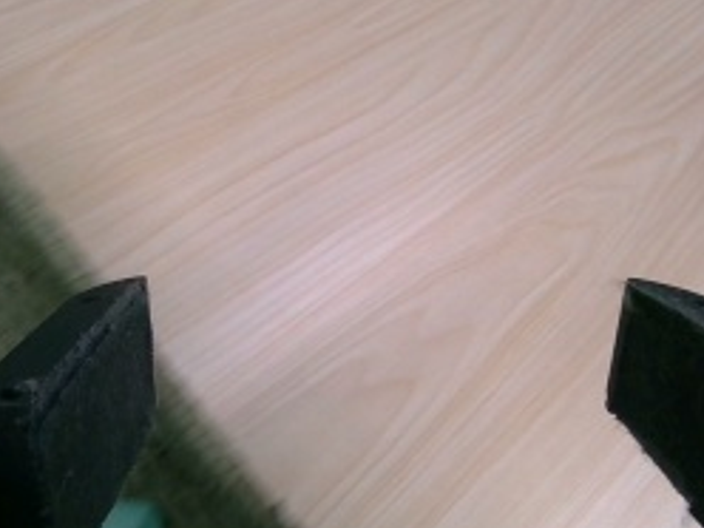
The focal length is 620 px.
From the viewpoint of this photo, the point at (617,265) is 32.7 centimeters away.
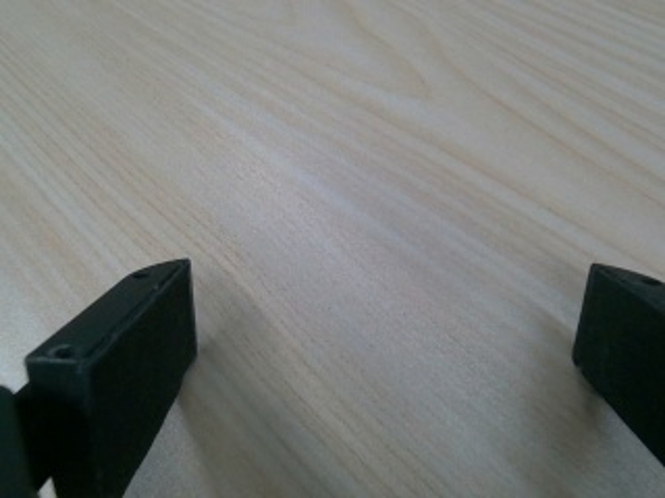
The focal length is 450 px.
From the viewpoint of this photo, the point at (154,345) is 7.0 centimeters away.
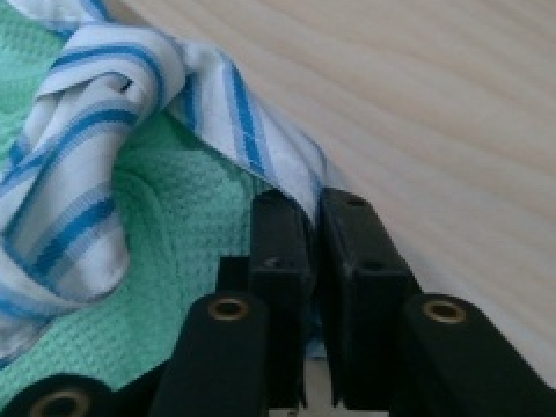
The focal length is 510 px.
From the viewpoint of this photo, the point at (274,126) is 11.2 centimeters away.
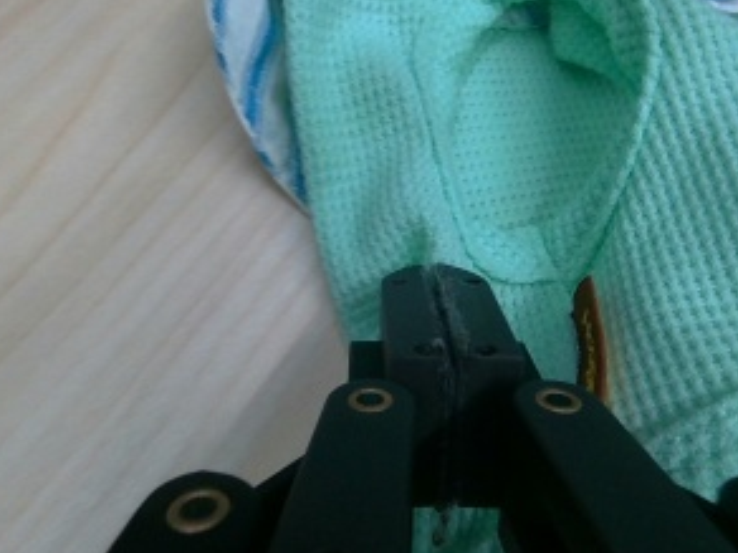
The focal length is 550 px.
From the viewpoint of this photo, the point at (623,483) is 5.5 centimeters away.
